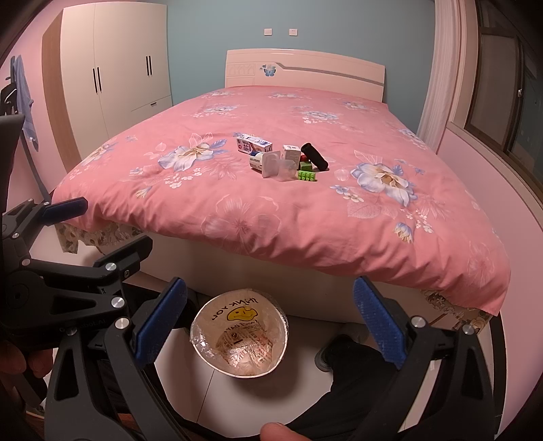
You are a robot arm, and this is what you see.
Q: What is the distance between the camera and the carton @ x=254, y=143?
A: 57.4 centimetres
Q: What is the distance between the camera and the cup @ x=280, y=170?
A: 50.4 centimetres
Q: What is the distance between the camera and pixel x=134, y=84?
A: 157.8 centimetres
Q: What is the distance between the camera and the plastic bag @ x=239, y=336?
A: 68.2 centimetres
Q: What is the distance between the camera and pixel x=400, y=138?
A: 87.3 centimetres
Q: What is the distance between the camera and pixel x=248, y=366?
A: 59.4 centimetres
